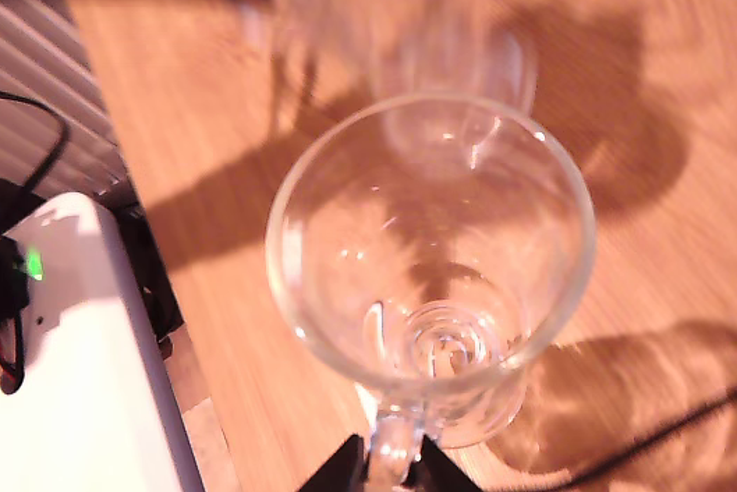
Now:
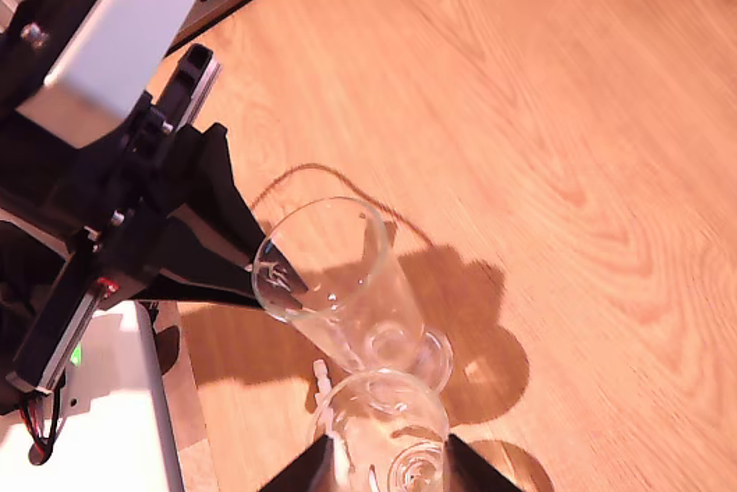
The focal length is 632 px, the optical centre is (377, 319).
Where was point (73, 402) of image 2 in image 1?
[39, 320]
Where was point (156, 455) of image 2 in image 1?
[136, 366]
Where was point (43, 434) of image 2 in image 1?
[11, 358]
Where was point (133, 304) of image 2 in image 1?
[92, 206]
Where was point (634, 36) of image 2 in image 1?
out of view
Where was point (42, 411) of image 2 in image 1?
[7, 334]
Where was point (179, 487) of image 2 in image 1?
[166, 398]
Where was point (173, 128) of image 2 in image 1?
out of view
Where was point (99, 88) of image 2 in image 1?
out of view
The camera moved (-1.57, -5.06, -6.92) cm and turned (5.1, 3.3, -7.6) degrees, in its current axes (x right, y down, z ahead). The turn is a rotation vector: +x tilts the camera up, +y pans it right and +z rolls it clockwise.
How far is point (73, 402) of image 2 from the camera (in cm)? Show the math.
Match in image 1: (39, 320)
Lens distortion: small
Corrected for the turn = (39, 320) rotated by (-5.1, -3.3, 7.6) degrees = (-10, 328)
Shift in x = -10 − 73 = -83 px
Pixels from centre = -10 − 377 = -387 px
Depth = (focal length × move right − pixels from centre × move ahead) / shift = (632 × (-1.57) − (-387) × (-6.92)) / (-83) = (-992.24 − 2678.04) / (-83) = -3670.28 / (-83) = 44.2 cm
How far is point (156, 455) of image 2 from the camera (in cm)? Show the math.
Match in image 1: (136, 366)
Lens distortion: small
Corrected for the turn = (136, 366) rotated by (-5.1, -3.3, 7.6) degrees = (83, 389)
Shift in x = 83 − 156 = -73 px
Pixels from centre = 83 − 377 = -294 px
Depth = (focal length × move right − pixels from centre × move ahead) / shift = (632 × (-1.57) − (-294) × (-6.92)) / (-73) = (-992.24 − 2034.48) / (-73) = -3026.72 / (-73) = 41.5 cm
